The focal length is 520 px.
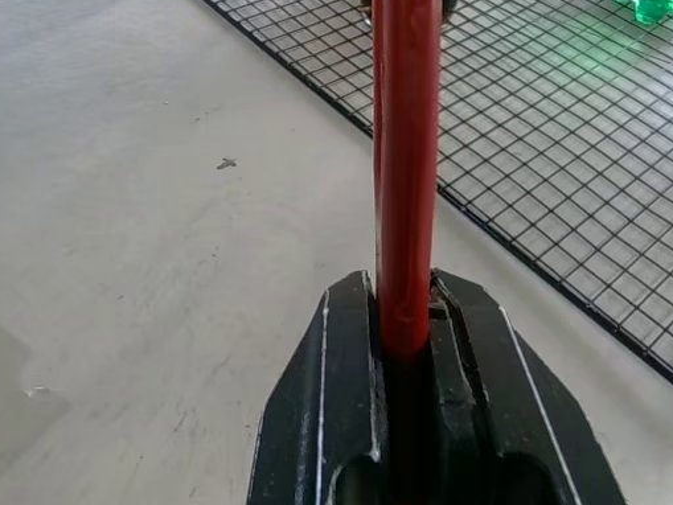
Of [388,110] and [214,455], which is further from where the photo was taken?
[214,455]

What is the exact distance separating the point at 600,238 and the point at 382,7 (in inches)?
7.44

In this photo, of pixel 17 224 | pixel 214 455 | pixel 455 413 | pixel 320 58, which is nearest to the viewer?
pixel 455 413

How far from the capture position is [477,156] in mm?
243

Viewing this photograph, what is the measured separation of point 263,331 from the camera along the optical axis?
7.37 inches

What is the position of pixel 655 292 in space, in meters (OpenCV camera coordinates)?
(0.125, 0.016, 0.203)

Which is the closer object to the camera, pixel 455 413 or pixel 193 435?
pixel 455 413

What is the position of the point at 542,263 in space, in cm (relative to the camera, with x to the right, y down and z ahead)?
(8.3, 0.4, 20.9)

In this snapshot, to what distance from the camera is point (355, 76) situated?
27.4 centimetres

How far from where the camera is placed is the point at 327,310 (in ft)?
0.26

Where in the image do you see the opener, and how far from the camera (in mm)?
(406, 120), 64 mm

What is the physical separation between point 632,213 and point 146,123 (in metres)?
0.23

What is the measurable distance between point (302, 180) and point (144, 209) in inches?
2.64

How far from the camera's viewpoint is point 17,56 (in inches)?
10.62

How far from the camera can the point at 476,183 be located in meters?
0.23

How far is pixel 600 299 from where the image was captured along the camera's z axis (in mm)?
200

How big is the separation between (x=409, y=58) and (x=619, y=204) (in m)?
0.20

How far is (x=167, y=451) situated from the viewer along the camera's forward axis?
163mm
